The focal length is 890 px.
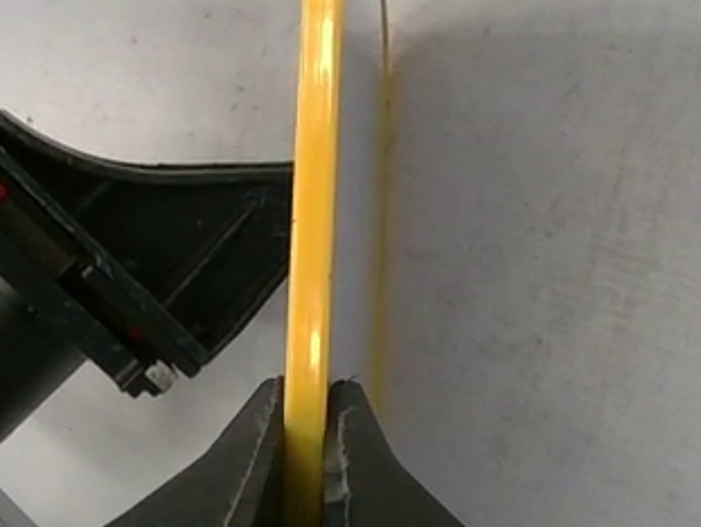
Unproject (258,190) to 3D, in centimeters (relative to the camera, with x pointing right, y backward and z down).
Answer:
(-3.1, -29.6, -2.4)

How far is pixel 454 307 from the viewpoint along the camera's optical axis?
12.14 inches

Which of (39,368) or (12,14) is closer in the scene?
(39,368)

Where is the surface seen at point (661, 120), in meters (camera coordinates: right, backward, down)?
(0.093, -0.266, -0.043)

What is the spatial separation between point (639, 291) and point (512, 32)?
10.1 centimetres

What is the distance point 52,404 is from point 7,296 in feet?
0.751

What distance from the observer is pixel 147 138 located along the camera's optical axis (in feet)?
1.451

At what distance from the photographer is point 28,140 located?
26.0cm

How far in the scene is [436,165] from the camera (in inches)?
12.63

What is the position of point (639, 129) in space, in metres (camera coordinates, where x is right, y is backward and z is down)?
(0.088, -0.271, -0.041)

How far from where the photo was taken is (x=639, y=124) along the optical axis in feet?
0.887

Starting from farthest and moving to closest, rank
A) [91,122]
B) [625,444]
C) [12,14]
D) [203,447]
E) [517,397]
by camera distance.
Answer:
[12,14]
[91,122]
[203,447]
[517,397]
[625,444]

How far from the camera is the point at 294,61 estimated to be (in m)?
0.377

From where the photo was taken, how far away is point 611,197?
0.274 meters

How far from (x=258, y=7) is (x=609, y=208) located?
0.198 metres

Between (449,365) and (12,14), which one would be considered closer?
(449,365)

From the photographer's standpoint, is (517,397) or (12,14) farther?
(12,14)

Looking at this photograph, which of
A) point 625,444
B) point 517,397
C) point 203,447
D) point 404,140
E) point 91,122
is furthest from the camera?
point 91,122

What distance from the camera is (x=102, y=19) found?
1.585 feet

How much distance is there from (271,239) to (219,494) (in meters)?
0.206

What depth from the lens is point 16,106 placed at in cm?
53.9

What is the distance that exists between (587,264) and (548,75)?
0.214 ft

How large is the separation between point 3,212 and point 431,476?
6.49 inches
